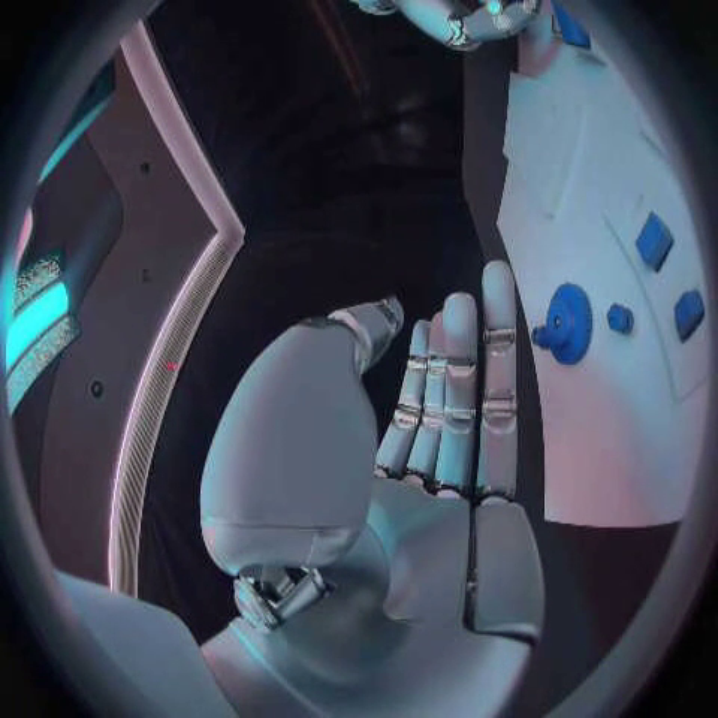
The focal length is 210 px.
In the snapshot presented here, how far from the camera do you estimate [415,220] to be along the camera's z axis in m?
0.842

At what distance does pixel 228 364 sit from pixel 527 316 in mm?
1095

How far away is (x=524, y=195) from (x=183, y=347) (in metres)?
1.497

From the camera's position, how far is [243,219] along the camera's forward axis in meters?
1.263

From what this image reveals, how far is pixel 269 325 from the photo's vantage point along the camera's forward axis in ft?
2.864

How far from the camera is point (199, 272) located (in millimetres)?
1040

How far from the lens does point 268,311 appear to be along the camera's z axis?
0.909 metres

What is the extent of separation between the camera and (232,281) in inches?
44.39

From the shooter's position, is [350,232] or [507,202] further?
[350,232]

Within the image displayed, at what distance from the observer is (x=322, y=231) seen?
1.019 metres

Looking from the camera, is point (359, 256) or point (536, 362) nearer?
point (536, 362)

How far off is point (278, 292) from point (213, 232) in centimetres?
80.7

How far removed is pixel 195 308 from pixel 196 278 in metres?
0.164

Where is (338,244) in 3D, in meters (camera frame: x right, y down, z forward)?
(-0.108, -0.448, 0.933)

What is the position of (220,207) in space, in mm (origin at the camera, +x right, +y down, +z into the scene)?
(-1012, -877, 1101)

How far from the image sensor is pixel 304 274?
929 millimetres

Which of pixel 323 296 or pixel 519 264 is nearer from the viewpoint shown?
pixel 519 264

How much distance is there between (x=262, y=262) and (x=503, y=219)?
1.209 meters

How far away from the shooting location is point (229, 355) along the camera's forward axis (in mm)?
886

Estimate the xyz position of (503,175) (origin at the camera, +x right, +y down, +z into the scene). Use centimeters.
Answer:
(22.9, -23.5, 22.6)

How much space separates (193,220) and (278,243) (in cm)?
66.7
